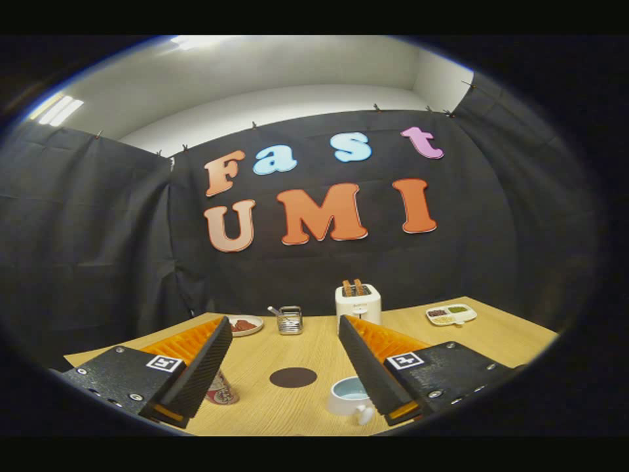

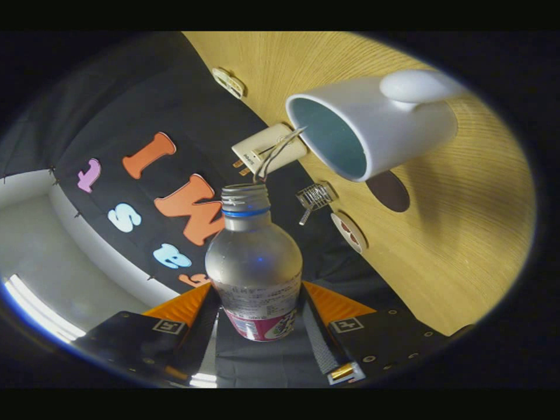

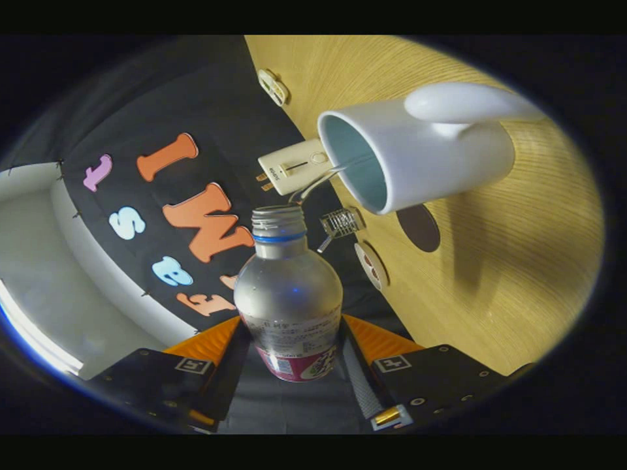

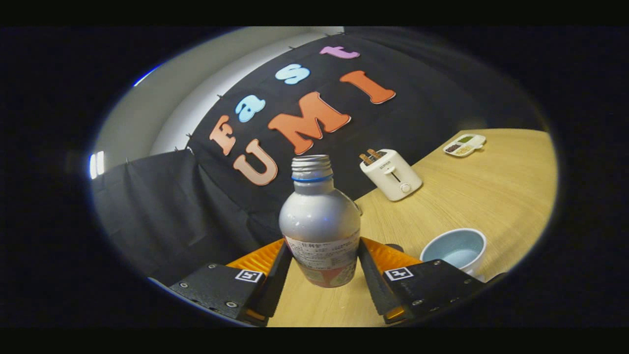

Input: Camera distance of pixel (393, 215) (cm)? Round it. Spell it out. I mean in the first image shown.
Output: eighty-five centimetres
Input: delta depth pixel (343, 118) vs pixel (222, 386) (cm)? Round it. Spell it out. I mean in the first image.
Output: sixty-seven centimetres
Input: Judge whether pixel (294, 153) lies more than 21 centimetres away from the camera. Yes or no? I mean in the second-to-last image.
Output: yes
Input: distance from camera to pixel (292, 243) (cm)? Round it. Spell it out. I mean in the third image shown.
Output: ten centimetres
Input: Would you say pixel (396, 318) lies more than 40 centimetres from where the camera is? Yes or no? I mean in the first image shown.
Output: yes
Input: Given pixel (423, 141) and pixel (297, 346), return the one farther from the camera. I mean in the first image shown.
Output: pixel (423, 141)
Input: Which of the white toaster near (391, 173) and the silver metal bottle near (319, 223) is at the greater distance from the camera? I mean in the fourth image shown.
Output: the white toaster
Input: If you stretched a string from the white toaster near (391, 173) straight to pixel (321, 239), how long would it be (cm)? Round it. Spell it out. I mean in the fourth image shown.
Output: thirty-eight centimetres
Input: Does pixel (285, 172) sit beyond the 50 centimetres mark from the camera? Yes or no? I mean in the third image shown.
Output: no
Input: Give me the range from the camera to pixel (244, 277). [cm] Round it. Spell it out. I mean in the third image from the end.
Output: ten centimetres
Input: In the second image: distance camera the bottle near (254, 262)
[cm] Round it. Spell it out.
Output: ten centimetres
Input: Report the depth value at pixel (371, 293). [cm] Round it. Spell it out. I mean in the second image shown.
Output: ninety centimetres
